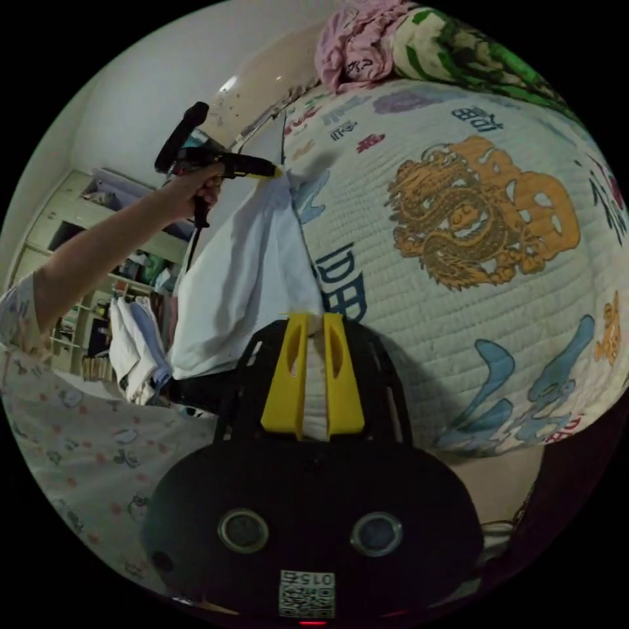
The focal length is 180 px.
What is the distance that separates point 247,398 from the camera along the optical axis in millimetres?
68

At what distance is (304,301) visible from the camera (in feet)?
0.68

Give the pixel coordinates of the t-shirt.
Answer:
(242, 281)

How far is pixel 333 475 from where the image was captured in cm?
4.1

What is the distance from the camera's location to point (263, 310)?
24.3cm

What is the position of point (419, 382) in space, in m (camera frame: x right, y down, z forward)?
(0.084, 0.045, 0.124)

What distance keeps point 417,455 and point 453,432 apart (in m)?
0.10

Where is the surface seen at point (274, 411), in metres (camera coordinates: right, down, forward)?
(-0.014, 0.033, 0.064)

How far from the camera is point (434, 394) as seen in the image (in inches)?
4.52

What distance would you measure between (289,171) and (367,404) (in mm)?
450

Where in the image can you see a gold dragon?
(479, 209)

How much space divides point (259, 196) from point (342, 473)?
0.40 metres

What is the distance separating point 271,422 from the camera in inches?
2.38

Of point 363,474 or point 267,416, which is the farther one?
point 267,416

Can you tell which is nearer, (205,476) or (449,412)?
(205,476)

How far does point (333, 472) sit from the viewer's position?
0.04 metres

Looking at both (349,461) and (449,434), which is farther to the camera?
(449,434)

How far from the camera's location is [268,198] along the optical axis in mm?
302

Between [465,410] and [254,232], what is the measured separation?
35.4 centimetres
